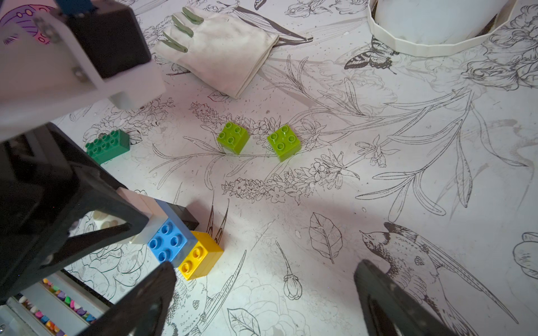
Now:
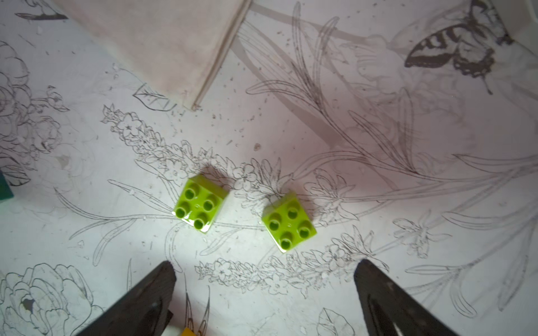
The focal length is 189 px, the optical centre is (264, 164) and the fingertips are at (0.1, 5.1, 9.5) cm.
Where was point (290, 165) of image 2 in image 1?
[286, 118]
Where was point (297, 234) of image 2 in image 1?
[288, 141]
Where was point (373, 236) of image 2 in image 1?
[343, 154]
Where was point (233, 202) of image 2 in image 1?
[251, 141]
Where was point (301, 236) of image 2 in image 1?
[290, 140]
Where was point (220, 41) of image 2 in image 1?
[251, 68]
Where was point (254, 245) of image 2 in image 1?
[262, 167]
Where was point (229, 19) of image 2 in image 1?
[257, 60]
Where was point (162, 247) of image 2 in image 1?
[203, 173]
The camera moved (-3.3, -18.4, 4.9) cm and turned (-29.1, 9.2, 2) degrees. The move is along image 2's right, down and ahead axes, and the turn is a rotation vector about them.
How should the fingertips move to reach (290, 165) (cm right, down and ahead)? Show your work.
In image 1: (286, 118)
Lens distortion: small
With the camera's turn undone = (286, 118) rotated by (29.1, -9.2, -2) degrees = (253, -11)
Disparity in y = -11 - 165 = -176 px
Pixels from centre = -11 - 164 = -175 px
Depth = (focal length × move down - pixels from centre × move ahead) / disparity = (189 × (-18.4) - (-175) × 4.9) / (-176) = (-3477.6 - (-857.5)) / (-176) = -2620.1 / (-176) = 14.9 cm
Right of the camera = (x - centre x) × depth / focal length = (290 - 264) × 14.9 / 189 = 2.0 cm
Down from the camera = (y - centre y) × depth / focal length = (165 - 164) × 14.9 / 189 = 0.1 cm
Offset = (right, down, depth) - fingertips = (2.0, 0.1, 14.9) - (0.1, 5.1, 9.5) = (1.9, -5.0, 5.4) cm
Between the fingers? no
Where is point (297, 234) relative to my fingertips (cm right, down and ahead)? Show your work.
In image 1: (288, 141)
Lens distortion: small
With the camera's turn undone = (288, 141) rotated by (29.1, -9.2, -2) degrees = (256, 27)
Disparity in y = 27 - 234 = -207 px
Pixels from centre = 27 - 164 = -137 px
Depth = (focal length × move down - pixels from centre × move ahead) / disparity = (189 × (-18.4) - (-137) × 4.9) / (-207) = (-3477.6 - (-671.3)) / (-207) = -2806.3 / (-207) = 13.6 cm
Right of the camera ≈ 2.4 cm
Down from the camera ≈ 4.7 cm
Offset = (right, down, depth) - fingertips = (2.4, 4.7, 13.6) - (0.1, 5.1, 9.5) = (2.3, -0.4, 4.1) cm
Between the fingers? no
